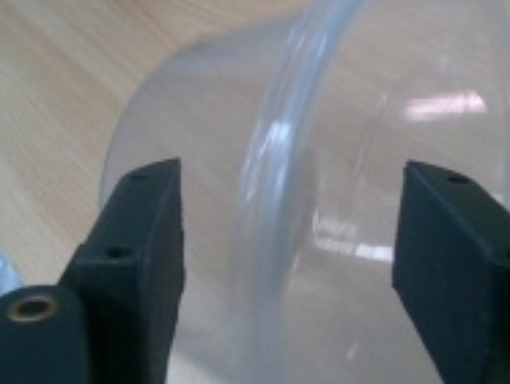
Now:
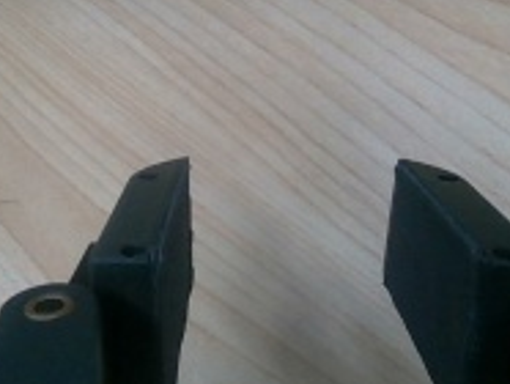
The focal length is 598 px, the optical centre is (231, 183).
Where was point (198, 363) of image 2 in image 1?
hidden
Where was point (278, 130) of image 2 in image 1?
out of view
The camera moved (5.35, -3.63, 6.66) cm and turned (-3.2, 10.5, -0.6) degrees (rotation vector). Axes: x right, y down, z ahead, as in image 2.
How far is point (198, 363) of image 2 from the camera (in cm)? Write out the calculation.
Match in image 1: hidden, so can't triangulate
Estimated depth ≈ 13.2 cm
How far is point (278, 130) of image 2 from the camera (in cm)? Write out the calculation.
Match in image 1: out of view, so can't triangulate
Estimated depth ≈ 15.7 cm
